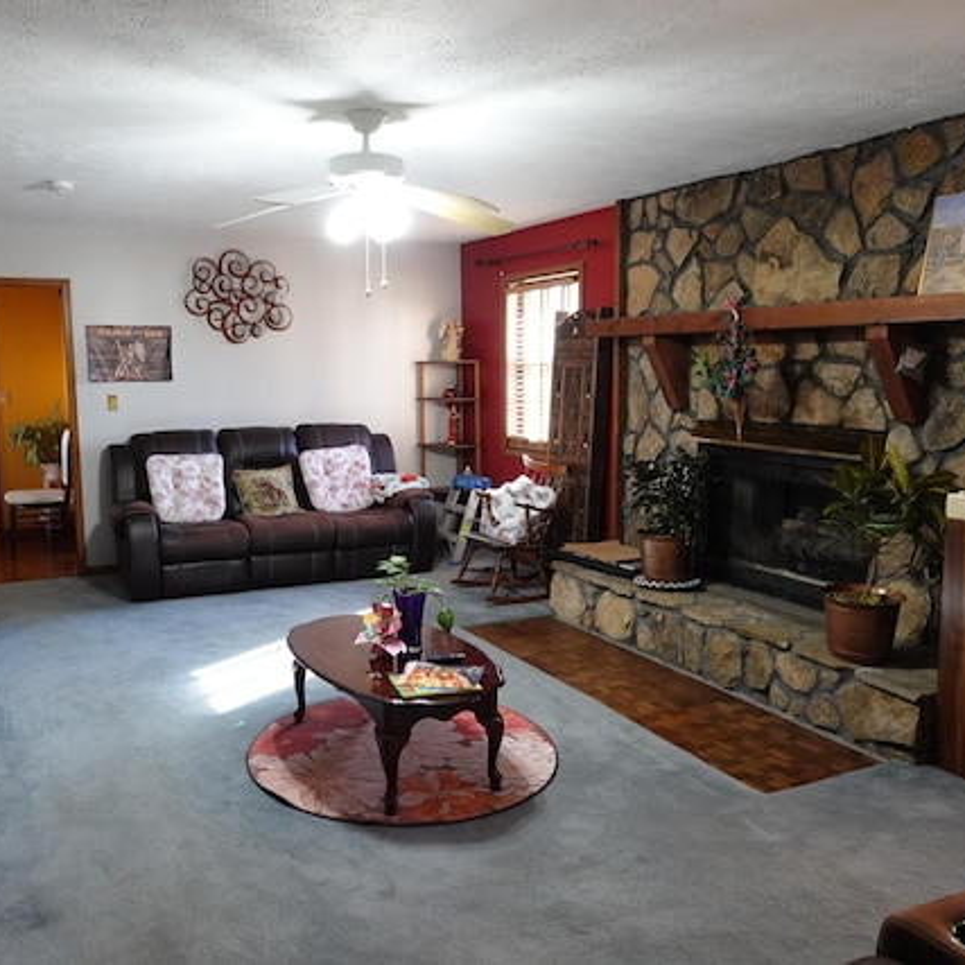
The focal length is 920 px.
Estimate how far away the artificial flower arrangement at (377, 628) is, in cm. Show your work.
Edges: (379, 600), (379, 655)
Physical size ≈ 19.7 cm
Apparent size = 655 - 600 = 55 px
Depth = focal length * physical size / apparent size = 920 * 19.7 / 55 = 329.5 cm
